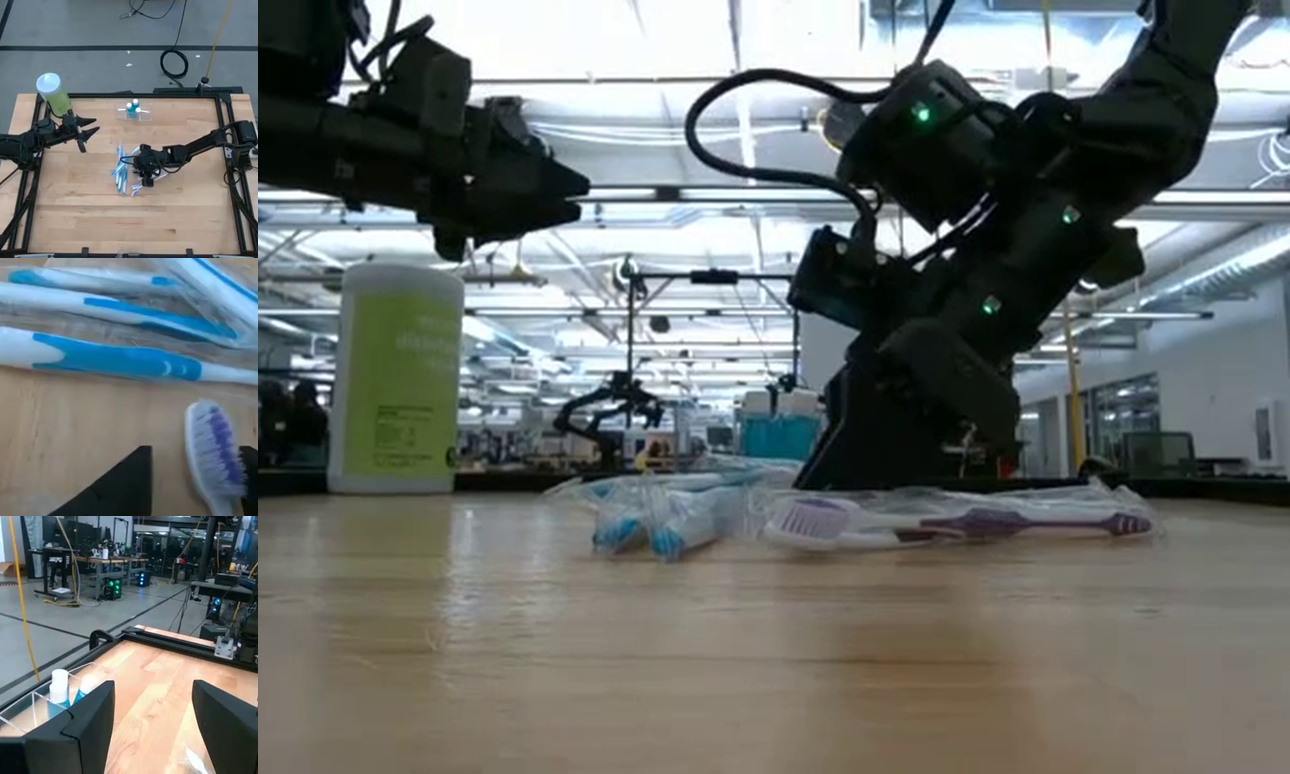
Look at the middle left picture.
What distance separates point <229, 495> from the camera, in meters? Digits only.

0.097

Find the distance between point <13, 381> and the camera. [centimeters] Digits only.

12.6

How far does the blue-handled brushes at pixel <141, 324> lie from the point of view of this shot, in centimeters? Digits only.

12.6

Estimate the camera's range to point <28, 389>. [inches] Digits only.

4.9

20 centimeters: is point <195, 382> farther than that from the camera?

no

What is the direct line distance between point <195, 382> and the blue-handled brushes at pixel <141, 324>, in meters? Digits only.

0.030

